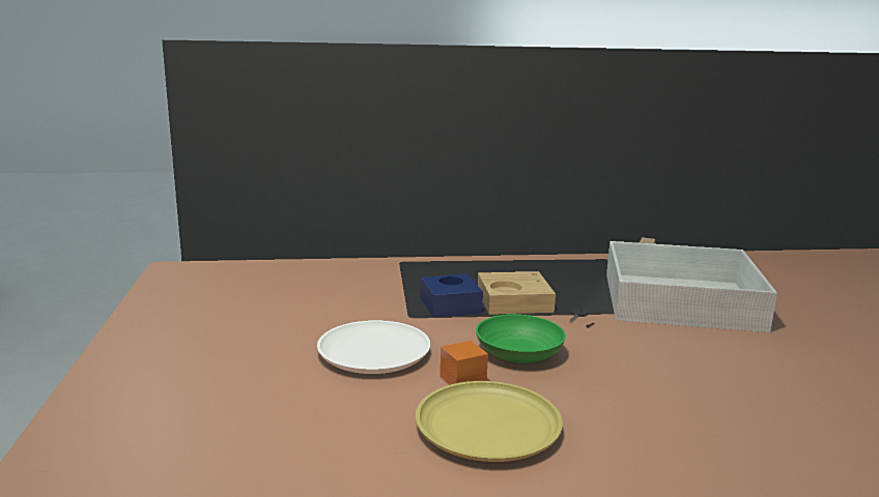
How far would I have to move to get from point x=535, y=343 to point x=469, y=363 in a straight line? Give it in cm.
16 centimetres.
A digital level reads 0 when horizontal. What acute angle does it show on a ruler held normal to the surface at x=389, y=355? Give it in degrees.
90°.
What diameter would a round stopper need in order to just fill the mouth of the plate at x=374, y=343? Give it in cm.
14 centimetres.
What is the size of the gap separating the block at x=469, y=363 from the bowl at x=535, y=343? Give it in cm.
3 centimetres.
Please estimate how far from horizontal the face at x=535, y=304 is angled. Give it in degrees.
90°.
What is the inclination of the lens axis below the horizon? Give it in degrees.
18°.
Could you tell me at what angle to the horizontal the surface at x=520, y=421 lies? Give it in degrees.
0°.
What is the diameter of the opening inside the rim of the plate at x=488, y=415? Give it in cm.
15 centimetres.
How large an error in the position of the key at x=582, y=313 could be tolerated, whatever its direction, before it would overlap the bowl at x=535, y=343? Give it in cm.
8 centimetres.
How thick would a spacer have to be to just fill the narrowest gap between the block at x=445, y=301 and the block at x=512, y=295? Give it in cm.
1 centimetre.
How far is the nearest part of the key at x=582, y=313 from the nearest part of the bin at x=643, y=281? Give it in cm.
4 centimetres.
